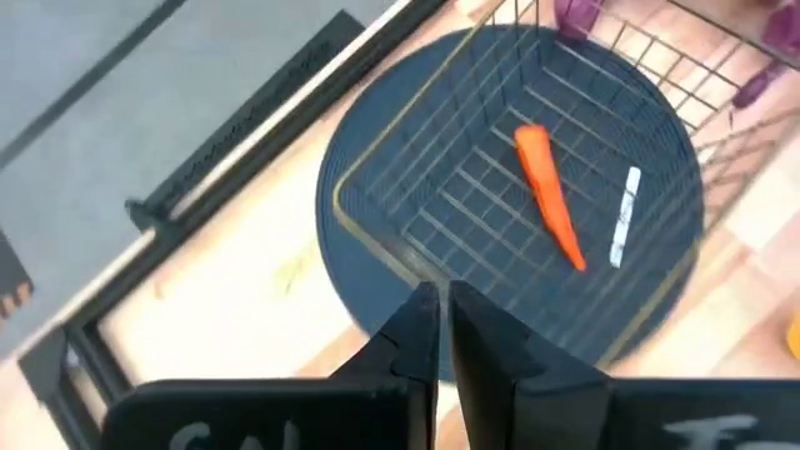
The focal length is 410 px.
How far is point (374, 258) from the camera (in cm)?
42.0
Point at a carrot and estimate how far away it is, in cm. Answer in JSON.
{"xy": [531, 138], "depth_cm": 38.1}
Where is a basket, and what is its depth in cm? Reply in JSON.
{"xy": [659, 155], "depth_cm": 39.2}
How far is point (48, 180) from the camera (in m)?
1.65
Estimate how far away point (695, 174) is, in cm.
38.3
